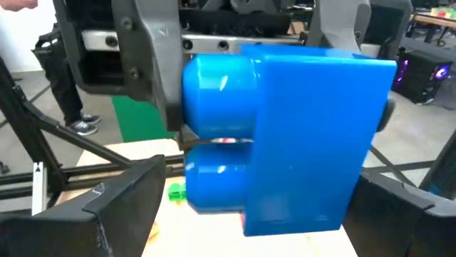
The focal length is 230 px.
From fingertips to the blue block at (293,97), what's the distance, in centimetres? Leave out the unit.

5.4

